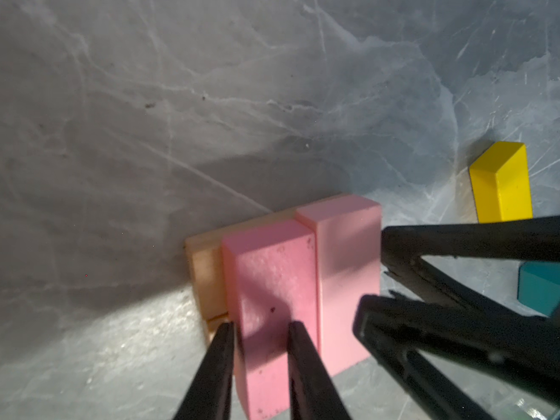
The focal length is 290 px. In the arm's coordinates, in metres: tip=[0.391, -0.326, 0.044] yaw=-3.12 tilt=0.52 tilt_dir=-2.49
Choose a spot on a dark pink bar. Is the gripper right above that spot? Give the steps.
Dark pink bar: pixel (270, 274)
Going straight down, the gripper lands at: (259, 340)
Gap right in the image ≈ 0.003 m
Gap up in the image ≈ 0.022 m
Image right, in the arm's axes = (cos(yaw), sin(yaw)) = (cos(-3.12), sin(-3.12)) = (-1.000, -0.022)
Image up, in the arm's axes = (-sin(yaw), cos(yaw)) = (0.022, -1.000)
Move = gap right * image right + gap up * image up = 0.003 * (-1.000, -0.022) + 0.022 * (0.022, -1.000) = (-0.003, -0.022) m
Target = tip + move = (0.391, -0.326) + (-0.003, -0.022) = (0.388, -0.348) m
Length of the move = sqrt((-0.003)^2 + (-0.022)^2) = 0.022 m
Lined up (within 0.02 m)? 0.022 >= 0.02, so no
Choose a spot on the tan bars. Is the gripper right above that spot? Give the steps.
Tan bars: pixel (206, 274)
Going straight down, the gripper lands at: (259, 340)
Gap right in the image ≈ -0.014 m
Gap up in the image ≈ 0.019 m
Image right, in the arm's axes = (cos(yaw), sin(yaw)) = (cos(-3.12), sin(-3.12)) = (-1.000, -0.022)
Image up, in the arm's axes = (-sin(yaw), cos(yaw)) = (0.022, -1.000)
Move = gap right * image right + gap up * image up = -0.014 * (-1.000, -0.022) + 0.019 * (0.022, -1.000) = (0.014, -0.019) m
Target = tip + move = (0.391, -0.326) + (0.014, -0.019) = (0.405, -0.345) m
Length of the move = sqrt(0.014^2 + (-0.019)^2) = 0.024 m
Lined up (within 0.02 m)? 0.024 >= 0.02, so no
